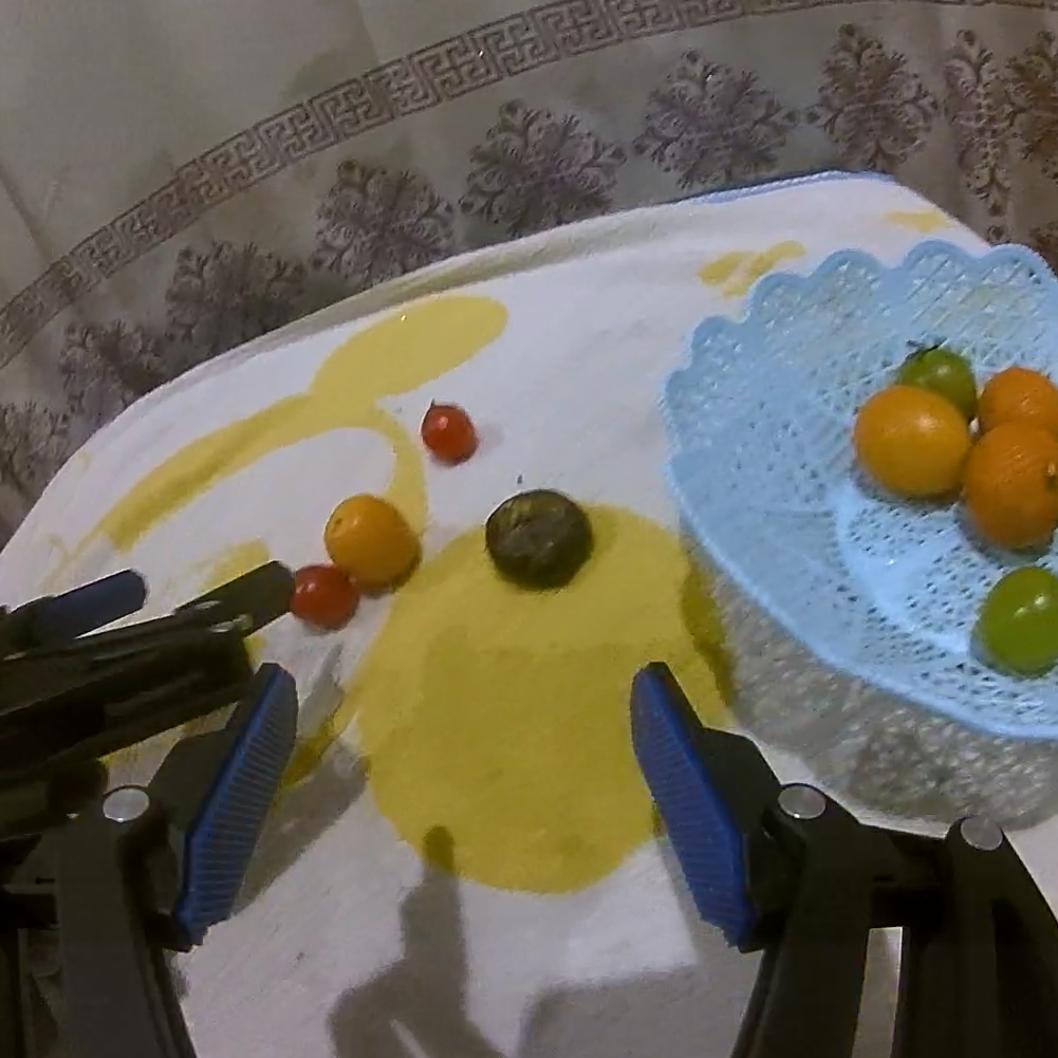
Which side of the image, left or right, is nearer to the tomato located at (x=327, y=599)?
left
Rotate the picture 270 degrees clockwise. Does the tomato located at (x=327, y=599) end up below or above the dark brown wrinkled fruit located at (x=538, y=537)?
below
